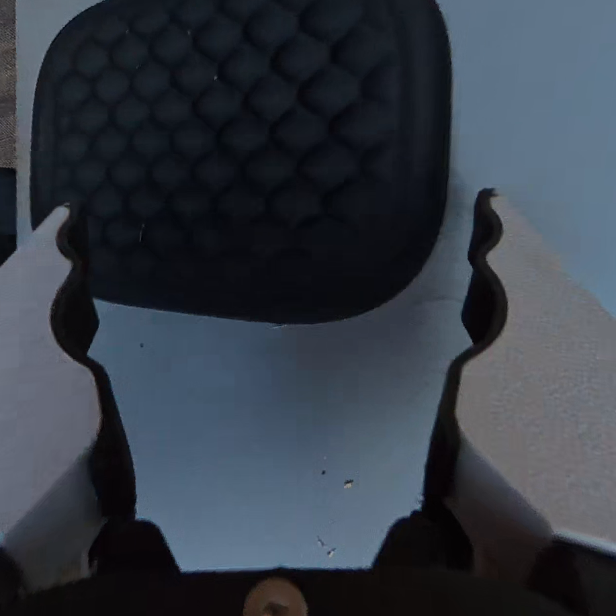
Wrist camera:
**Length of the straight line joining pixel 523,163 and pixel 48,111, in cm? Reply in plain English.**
The Euclidean distance from pixel 523,163 to pixel 48,111 measures 19.3cm.

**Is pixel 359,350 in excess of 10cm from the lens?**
yes

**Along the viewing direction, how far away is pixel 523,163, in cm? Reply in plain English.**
The estimated depth of pixel 523,163 from the camera is 16.0cm.

